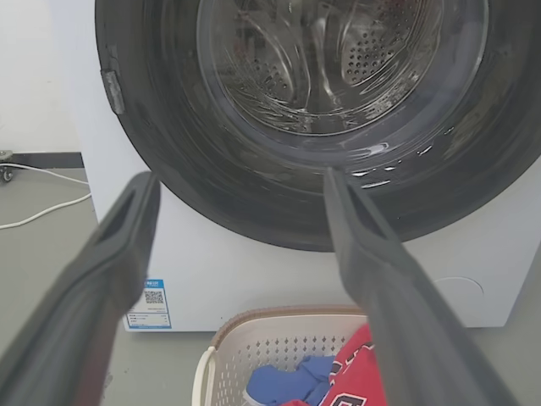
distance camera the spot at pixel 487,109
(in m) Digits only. 0.443
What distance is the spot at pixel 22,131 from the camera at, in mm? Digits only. 1130
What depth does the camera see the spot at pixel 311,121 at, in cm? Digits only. 53.1
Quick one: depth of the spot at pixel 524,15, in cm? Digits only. 38.5
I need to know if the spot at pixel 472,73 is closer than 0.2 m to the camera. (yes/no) no
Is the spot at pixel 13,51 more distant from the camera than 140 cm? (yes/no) no
